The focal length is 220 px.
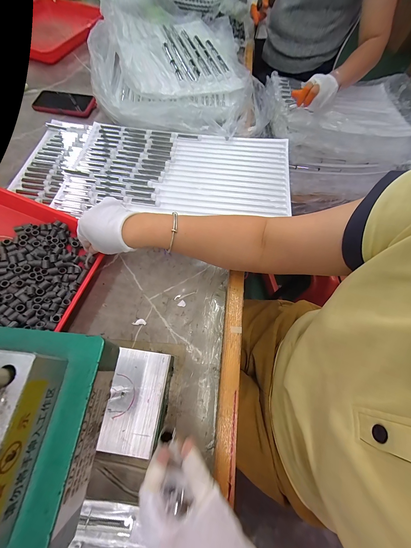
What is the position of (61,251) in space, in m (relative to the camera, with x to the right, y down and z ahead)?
(-0.264, -0.041, 0.396)

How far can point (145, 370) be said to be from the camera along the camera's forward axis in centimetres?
30.3

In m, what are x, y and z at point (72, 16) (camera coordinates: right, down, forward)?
(-0.496, -0.961, 0.805)

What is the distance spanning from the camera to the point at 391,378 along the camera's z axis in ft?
0.574

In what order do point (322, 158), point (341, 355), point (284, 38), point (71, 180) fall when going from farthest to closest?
point (284, 38), point (322, 158), point (71, 180), point (341, 355)

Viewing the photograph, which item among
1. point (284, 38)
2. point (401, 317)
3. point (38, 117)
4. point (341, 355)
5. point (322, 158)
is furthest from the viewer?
point (284, 38)

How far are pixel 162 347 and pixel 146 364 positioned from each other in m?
0.057

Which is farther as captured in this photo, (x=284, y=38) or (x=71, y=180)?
(x=284, y=38)

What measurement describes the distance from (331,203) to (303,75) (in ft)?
1.772

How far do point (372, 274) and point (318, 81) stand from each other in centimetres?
68.5

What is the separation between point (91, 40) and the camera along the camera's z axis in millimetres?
612

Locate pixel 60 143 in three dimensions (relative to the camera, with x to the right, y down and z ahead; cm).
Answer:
(-35.9, -32.5, 53.7)

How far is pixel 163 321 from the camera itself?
0.382m

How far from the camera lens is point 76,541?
0.233 m

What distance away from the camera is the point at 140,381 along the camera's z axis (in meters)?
0.297

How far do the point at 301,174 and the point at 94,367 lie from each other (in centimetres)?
85.1

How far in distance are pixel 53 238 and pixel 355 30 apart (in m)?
1.179

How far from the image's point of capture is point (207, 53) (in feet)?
2.204

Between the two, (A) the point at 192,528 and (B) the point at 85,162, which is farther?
(B) the point at 85,162

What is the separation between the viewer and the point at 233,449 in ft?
0.956

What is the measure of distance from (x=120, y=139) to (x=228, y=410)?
0.623m

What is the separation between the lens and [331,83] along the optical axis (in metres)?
0.641

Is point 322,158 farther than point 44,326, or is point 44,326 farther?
point 322,158
